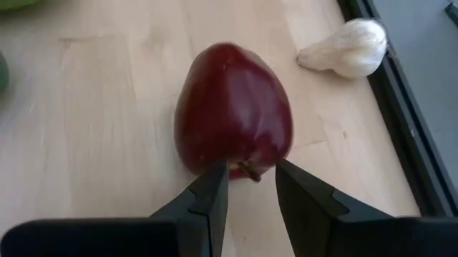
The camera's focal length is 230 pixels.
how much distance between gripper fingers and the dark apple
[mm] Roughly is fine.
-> 26mm
